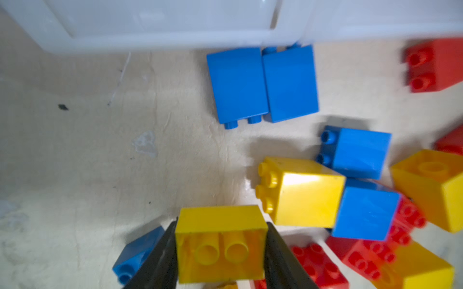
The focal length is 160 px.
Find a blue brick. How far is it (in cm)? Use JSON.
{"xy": [235, 66], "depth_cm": 9.7}
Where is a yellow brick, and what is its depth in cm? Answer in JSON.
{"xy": [221, 235], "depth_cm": 8.1}
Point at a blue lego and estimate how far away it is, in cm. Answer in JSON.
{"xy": [135, 252], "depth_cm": 10.9}
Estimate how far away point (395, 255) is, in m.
0.117
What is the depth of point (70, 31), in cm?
6.9
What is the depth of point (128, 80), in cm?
10.6
